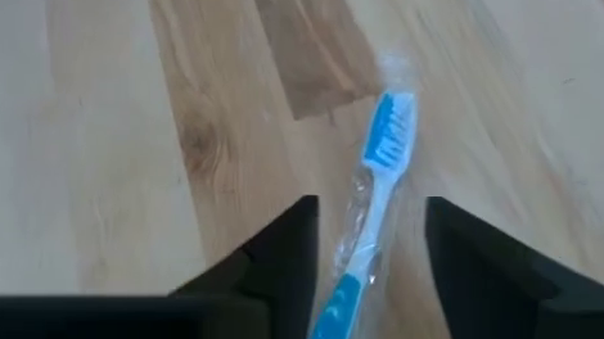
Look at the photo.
> Sideways and up-down adjustment to point the claw at the toothbrush at (391, 139) (centimeters)?
right by 1.0; up by 0.5
> how much further forward from fingertips to the toothbrush at (391, 139)
In centimeters, please. Digits only.
4.2
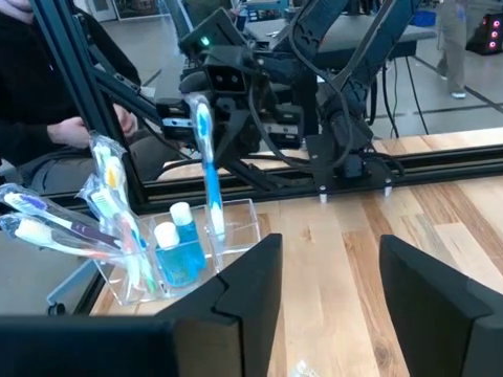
> how much further forward from fingertips to the toothbrush at (27, 203)
In centimeters, please. Digits only.
18.9
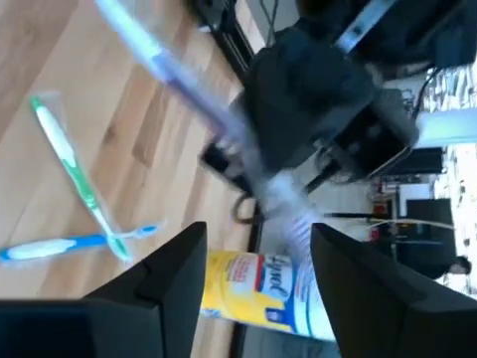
> how much further forward from fingertips to the green toothbrush at (53, 129)
In centimeters, please. Digits only.
20.1
